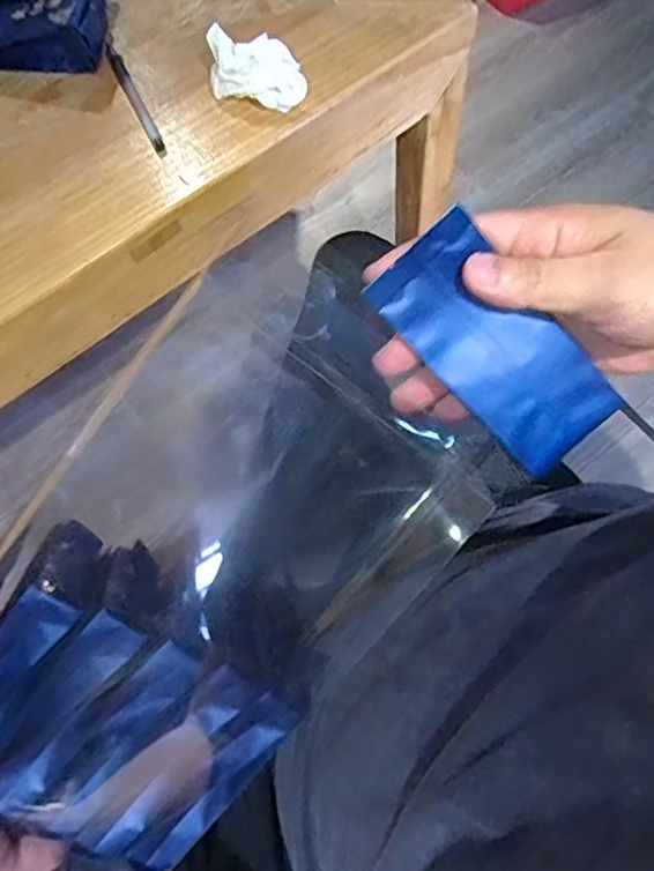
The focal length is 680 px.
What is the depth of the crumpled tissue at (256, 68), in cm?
56.3
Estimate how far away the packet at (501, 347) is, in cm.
30.7
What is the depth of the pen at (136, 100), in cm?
57.9
